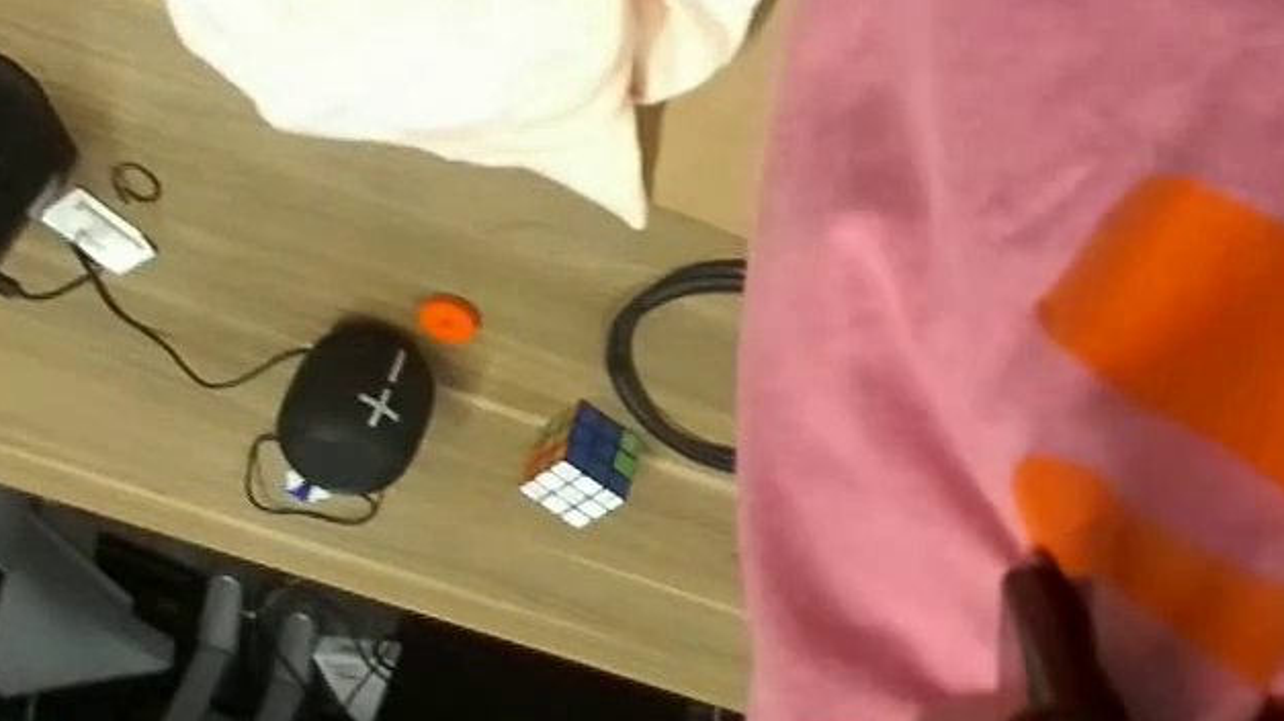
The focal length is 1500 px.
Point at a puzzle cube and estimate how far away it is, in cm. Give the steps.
Position in the image: (578, 472)
Edge pixels: (554, 513), (614, 420)
Size in pixels = sqrt((614 - 554)**2 + (513 - 420)**2) = 111 px
Physical size ~ 8.3 cm
Depth = focal length * physical size / size in pixels = 1500 * 8.3 / 111 = 112.2 cm
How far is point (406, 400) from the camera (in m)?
1.044
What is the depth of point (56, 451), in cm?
125.0
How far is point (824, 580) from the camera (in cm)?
16.9
